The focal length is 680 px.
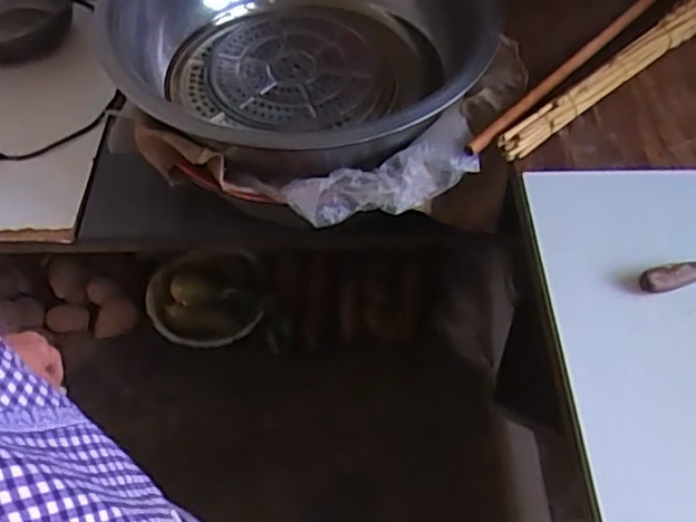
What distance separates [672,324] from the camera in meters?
0.701

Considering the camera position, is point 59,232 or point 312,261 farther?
point 312,261

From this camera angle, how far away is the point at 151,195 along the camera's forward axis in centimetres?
103.2

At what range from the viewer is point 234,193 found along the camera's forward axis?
0.903 m

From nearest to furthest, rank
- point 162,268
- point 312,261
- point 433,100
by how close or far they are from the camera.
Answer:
point 433,100
point 312,261
point 162,268

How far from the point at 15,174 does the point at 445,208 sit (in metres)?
0.748

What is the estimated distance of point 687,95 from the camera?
88.6 centimetres

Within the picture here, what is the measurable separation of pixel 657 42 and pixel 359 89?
429 mm

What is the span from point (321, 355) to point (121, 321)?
0.461 metres

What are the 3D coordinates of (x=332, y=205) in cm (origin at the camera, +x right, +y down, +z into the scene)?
(-1.9, -6.9, 84.7)

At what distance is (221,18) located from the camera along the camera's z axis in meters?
1.113

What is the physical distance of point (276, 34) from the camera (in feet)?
3.645

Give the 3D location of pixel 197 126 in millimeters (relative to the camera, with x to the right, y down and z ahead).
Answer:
(-180, -161, 816)

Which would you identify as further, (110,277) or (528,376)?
(110,277)

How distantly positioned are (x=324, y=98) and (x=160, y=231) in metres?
0.329

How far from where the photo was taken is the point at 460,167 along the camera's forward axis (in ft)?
2.842

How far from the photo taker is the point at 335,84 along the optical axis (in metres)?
1.023

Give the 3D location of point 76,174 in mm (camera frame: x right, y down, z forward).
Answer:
(-453, -144, 1137)

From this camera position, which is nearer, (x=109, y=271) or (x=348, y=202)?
(x=348, y=202)

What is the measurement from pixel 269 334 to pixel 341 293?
0.576ft

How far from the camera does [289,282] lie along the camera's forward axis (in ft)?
4.732

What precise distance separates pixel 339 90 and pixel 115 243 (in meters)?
0.432

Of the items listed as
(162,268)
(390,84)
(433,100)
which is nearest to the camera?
(433,100)
